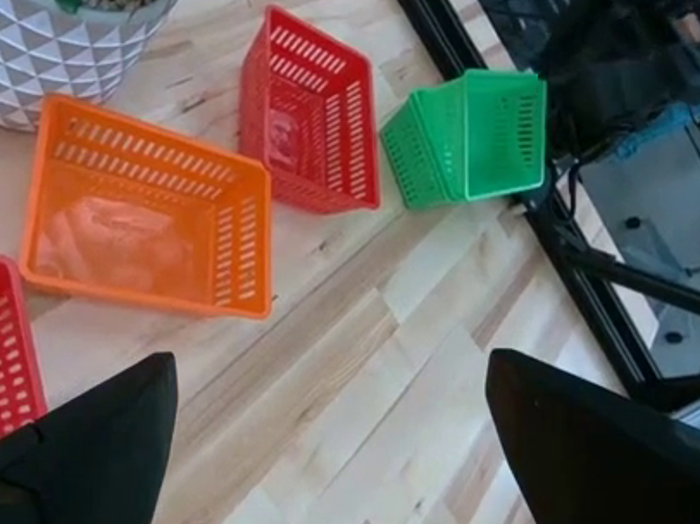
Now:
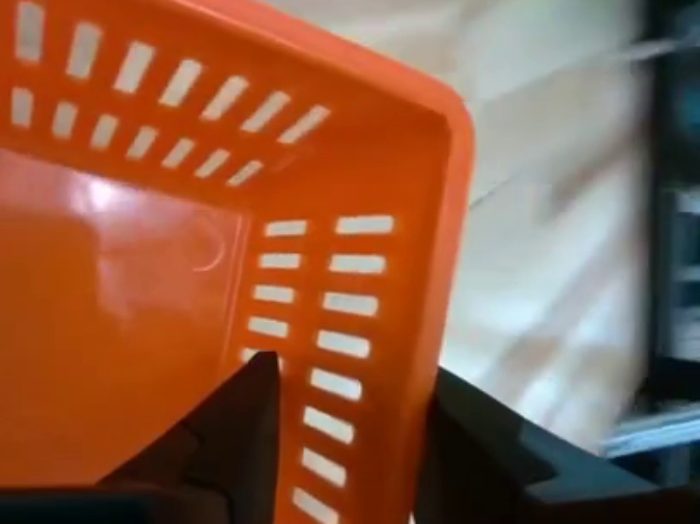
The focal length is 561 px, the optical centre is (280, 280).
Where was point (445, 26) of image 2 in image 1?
[371, 301]
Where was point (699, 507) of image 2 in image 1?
on the gripper
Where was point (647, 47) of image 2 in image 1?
[518, 206]
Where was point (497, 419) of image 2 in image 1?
on the gripper
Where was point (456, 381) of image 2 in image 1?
on the gripper
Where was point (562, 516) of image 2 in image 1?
on the gripper
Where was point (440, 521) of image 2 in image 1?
on the gripper
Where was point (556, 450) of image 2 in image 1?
on the gripper
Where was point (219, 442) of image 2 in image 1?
on the gripper
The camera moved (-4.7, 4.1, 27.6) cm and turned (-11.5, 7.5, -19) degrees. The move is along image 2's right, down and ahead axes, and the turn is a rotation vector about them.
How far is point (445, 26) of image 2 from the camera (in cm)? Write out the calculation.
In image 1: (371, 301)
Lens distortion: small
With the camera's turn undone = (371, 301) rotated by (11.5, -7.5, 19) degrees = (305, 206)
Disparity in y = 206 − 26 = 180 px
Pixels from centre = 206 − 280 = -74 px
Depth = (focal length × move down − pixels from centre × move ahead) ÷ disparity = (561 × 4.1 − (-74) × 27.6) ÷ 180 = (2300.1 − (-2042.4)) ÷ 180 = 4342.5 ÷ 180 = 24.1 cm
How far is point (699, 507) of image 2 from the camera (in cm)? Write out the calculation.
In image 1: it moves with the camera, so can't triangulate
Depth by eye ≈ 3.6 cm
